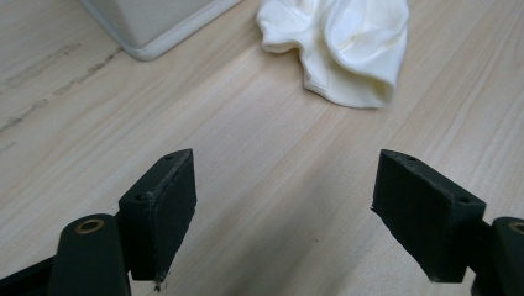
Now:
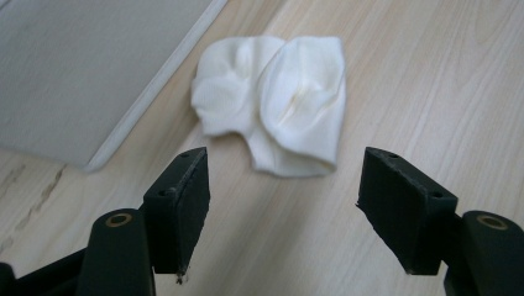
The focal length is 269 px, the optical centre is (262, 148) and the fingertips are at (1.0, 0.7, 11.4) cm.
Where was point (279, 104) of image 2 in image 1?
[342, 33]
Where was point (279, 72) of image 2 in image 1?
[346, 7]
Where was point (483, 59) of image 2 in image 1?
out of view
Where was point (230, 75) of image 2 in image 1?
[295, 10]
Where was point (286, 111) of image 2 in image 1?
[345, 45]
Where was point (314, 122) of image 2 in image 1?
[374, 56]
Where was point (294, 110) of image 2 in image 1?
[354, 45]
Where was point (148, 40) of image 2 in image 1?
out of view
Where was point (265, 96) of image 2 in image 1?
[330, 23]
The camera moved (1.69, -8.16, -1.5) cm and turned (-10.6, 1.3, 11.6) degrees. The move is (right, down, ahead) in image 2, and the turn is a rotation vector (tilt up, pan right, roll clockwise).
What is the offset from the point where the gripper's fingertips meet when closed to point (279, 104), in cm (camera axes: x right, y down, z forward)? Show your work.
In image 1: (342, 33)
Lens distortion: small
With the camera's turn undone = (342, 33) rotated by (10.6, -1.3, -11.6) degrees = (311, -46)
Parallax in y = -46 - 104 = -150 px
Pixels from centre = -46 - 148 = -194 px
Depth = (focal length * move down - pixels from centre * move ahead) / parallax = (269 * (-8.16) - (-194) * (-1.5)) / (-150) = (-2195.04 - 291) / (-150) = -2486.04 / (-150) = 16.6 cm
Right of the camera = (x - centre x) * depth / focal length = (279 - 262) * 16.6 / 269 = 1.0 cm
Down from the camera = (y - centre y) * depth / focal length = (104 - 148) * 16.6 / 269 = -2.7 cm
From the fingertips = (right, down, depth) - fingertips = (1.0, -2.7, 16.6) - (1.0, 0.7, 11.4) = (0.0, -3.4, 5.2) cm
Would the fingertips close on that exact spot? no
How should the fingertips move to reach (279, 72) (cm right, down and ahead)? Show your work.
In image 1: (346, 7)
Lens distortion: small
With the camera's turn undone = (346, 7) rotated by (10.6, -1.3, -11.6) degrees = (311, -79)
Parallax in y = -79 - 72 = -151 px
Pixels from centre = -79 - 148 = -227 px
Depth = (focal length * move down - pixels from centre * move ahead) / parallax = (269 * (-8.16) - (-227) * (-1.5)) / (-151) = (-2195.04 - 340.5) / (-151) = -2535.54 / (-151) = 16.8 cm
Right of the camera = (x - centre x) * depth / focal length = (279 - 262) * 16.8 / 269 = 1.1 cm
Down from the camera = (y - centre y) * depth / focal length = (72 - 148) * 16.8 / 269 = -4.7 cm
From the fingertips = (right, down, depth) - fingertips = (1.1, -4.7, 16.8) - (1.0, 0.7, 11.4) = (0.1, -5.4, 5.4) cm
Would the fingertips close on that exact spot? no
